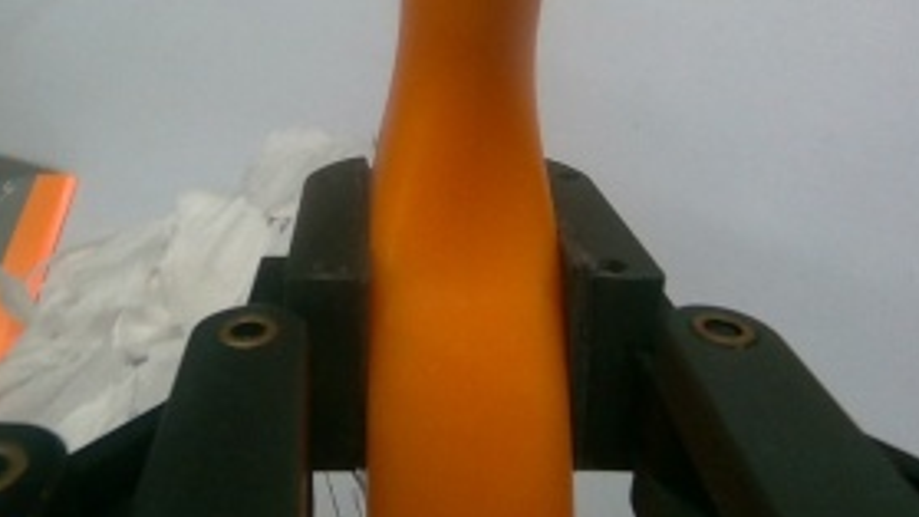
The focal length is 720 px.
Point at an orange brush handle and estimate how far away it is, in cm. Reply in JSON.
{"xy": [469, 360], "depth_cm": 7.4}
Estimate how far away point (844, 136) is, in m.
0.234
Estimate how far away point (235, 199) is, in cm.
25.1
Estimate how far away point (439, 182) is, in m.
0.089
